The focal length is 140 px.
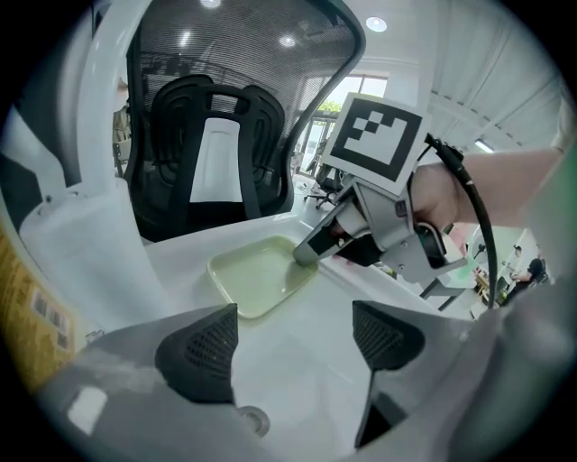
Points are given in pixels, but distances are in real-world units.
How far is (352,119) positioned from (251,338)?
0.203 m

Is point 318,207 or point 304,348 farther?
point 318,207

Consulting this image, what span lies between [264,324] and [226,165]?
0.829 ft

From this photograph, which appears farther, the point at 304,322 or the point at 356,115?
the point at 304,322

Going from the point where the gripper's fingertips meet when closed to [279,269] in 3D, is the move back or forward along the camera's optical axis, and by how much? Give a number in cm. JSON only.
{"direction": "forward", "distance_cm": 5.0}

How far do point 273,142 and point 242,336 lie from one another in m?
0.379

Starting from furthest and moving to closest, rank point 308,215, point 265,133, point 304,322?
point 308,215, point 265,133, point 304,322

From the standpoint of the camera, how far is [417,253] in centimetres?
10.0

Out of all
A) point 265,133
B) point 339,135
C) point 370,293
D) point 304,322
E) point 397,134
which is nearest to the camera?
point 397,134

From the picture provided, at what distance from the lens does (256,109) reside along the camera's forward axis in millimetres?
185

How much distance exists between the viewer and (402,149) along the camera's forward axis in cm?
7.4

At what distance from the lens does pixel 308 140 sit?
14.719 ft

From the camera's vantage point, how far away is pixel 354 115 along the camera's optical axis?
0.286ft

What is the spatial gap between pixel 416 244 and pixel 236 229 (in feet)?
0.653

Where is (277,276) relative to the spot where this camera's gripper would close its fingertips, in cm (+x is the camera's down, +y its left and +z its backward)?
(-0.6, 2.6, -4.1)

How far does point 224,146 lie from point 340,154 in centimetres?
20.6

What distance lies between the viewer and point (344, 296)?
15.2cm

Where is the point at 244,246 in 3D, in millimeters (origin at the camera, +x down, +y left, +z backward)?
(14, 57, -155)

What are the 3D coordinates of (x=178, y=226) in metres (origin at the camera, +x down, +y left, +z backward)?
(-0.015, 0.218, -0.214)

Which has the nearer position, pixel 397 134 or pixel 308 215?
pixel 397 134

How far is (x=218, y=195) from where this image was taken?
232mm

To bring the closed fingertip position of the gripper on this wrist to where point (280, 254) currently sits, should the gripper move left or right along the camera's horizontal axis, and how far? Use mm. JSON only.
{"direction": "left", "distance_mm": 24}

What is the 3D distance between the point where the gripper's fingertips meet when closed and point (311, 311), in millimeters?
35

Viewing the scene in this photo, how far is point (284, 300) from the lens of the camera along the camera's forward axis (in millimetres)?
132

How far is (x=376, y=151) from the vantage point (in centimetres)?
8.6

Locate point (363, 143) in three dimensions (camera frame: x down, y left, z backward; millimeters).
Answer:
(-74, -57, -90)

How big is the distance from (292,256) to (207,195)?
19.0 cm
